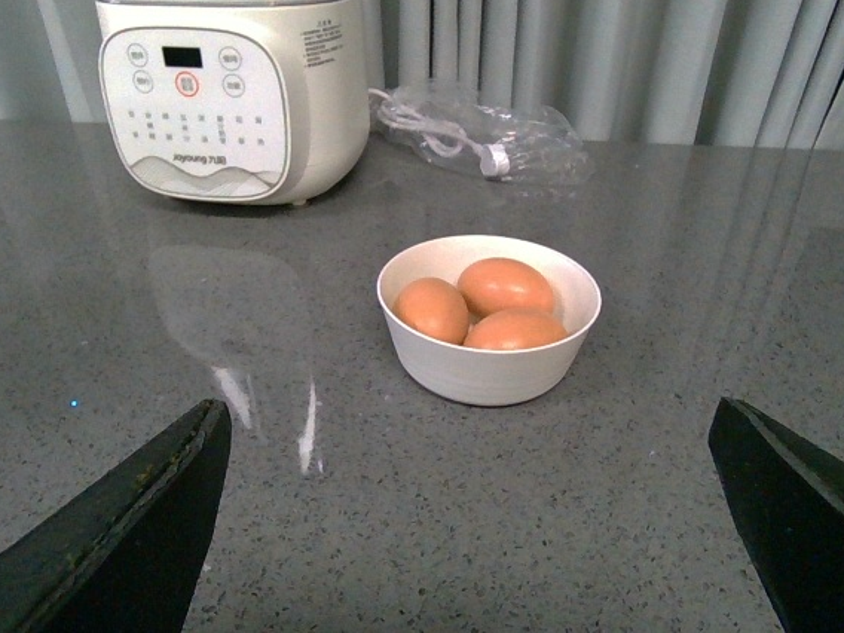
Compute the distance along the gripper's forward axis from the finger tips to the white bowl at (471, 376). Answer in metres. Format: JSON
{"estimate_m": 0.147}
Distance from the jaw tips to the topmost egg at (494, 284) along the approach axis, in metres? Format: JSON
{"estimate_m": 0.212}
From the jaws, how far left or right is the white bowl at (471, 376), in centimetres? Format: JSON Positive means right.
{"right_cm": 2.0}
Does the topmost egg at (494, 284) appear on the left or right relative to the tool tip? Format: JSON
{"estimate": "right"}
